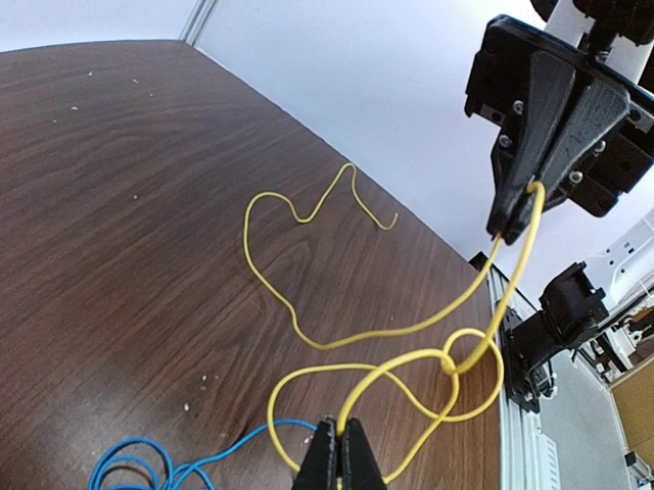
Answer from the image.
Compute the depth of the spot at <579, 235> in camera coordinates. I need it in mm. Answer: Roughly 535 millimetres.
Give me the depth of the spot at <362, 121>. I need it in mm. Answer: Roughly 551 millimetres.
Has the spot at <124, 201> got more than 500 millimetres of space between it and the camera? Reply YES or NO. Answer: NO.
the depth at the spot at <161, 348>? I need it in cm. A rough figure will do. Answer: Roughly 18 centimetres.
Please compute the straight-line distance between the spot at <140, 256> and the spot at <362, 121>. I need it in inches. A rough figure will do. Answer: Roughly 18 inches.
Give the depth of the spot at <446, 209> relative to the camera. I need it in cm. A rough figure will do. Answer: Roughly 58 centimetres.
